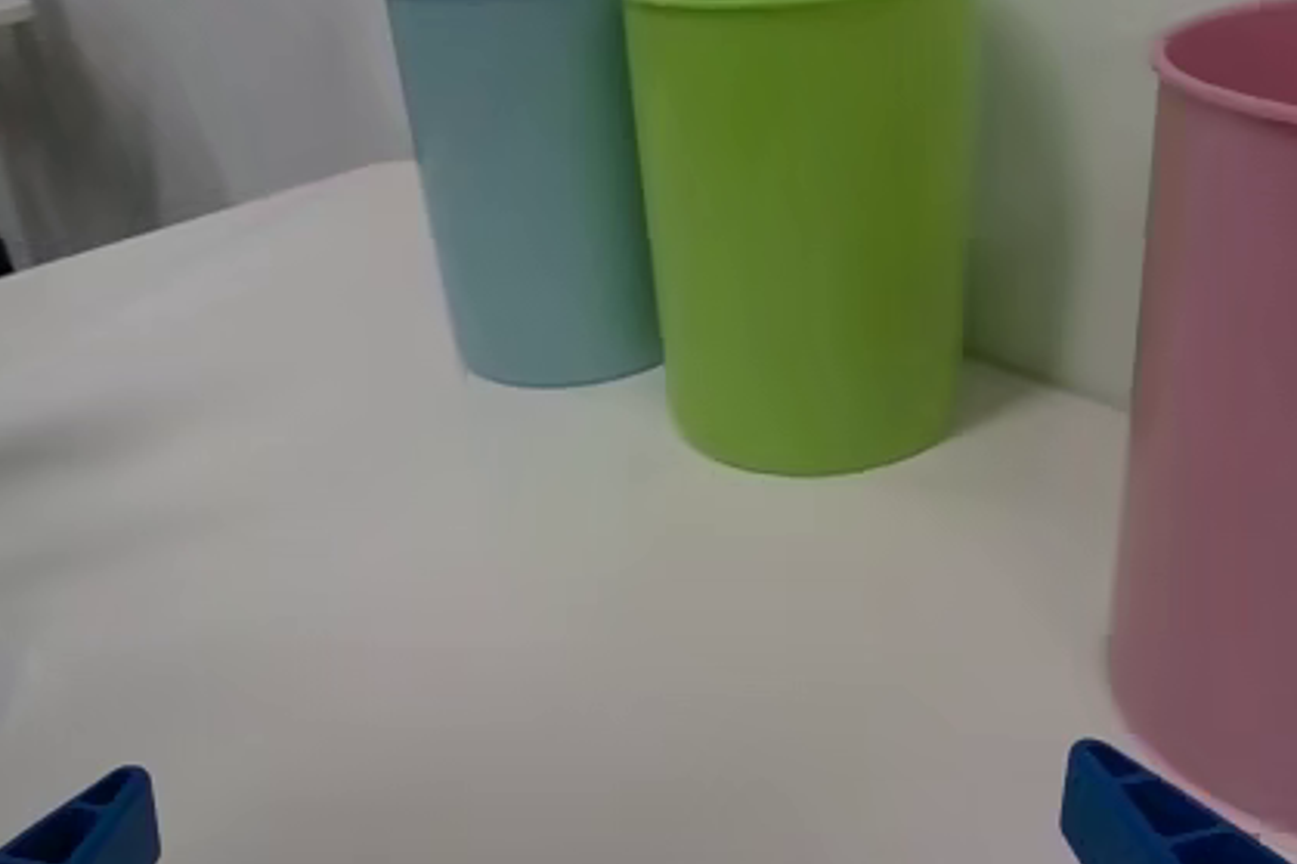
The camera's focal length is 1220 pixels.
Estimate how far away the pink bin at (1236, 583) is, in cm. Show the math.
Physical span: about 25.0 cm
Edge pixels: (1235, 10), (1235, 803)
Apparent span = 803 - 10 = 793 px
Depth = focal length * physical span / apparent span = 1220 * 25.0 / 793 = 38.5 cm
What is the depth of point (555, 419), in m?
0.66
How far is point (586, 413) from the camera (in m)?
0.66
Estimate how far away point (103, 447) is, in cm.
68.4
